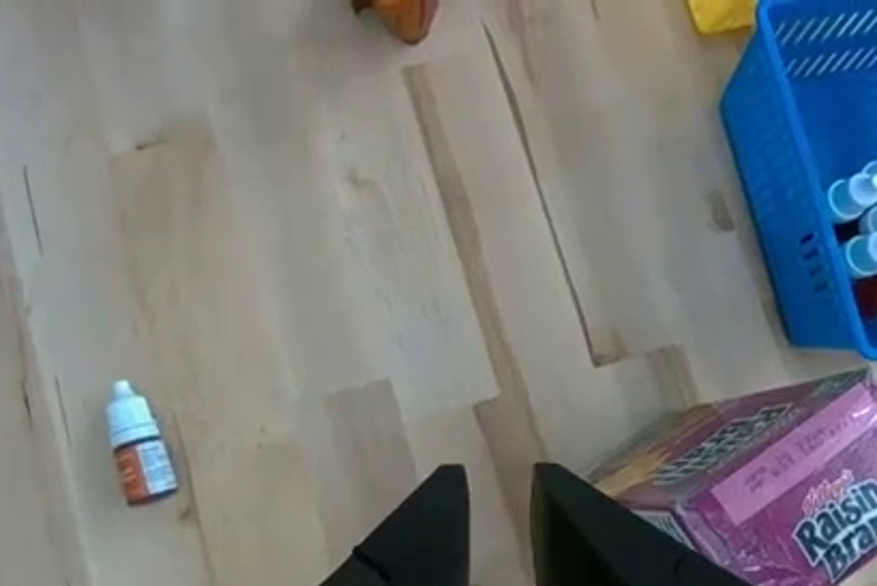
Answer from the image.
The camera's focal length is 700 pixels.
[request] What's the spacing between the jaw tips and the purple Raisin Bran carton at pixel column 768, row 484?
[reply] 100 mm
[request] Is the small white-capped bottle at pixel column 140, row 443 beyond where the jaws end up after a 80 mm advance along their pointing direction?
[reply] Yep
[request] How far do I shift left or right to line up with the small white-capped bottle at pixel column 140, row 443?
[reply] 126 mm left
